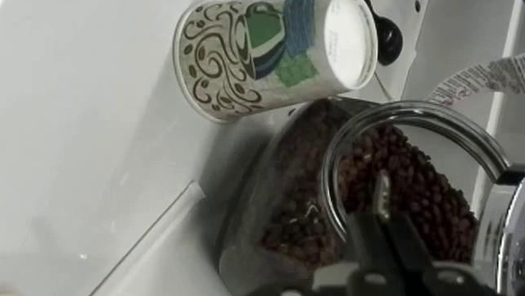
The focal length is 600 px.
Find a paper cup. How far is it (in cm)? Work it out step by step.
Position in the image: (277, 52)
Edge pixels: (175, 65), (377, 48)
Apparent span = sqrt((377 - 175)^2 + (65 - 48)^2) = 203 px
Actual span ≈ 13.6 cm
Depth = focal length * actual span / apparent span = 600 * 13.6 / 203 = 40.2 cm
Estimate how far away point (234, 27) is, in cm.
38.4
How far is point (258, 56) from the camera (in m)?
0.37
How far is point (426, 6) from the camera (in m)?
0.69
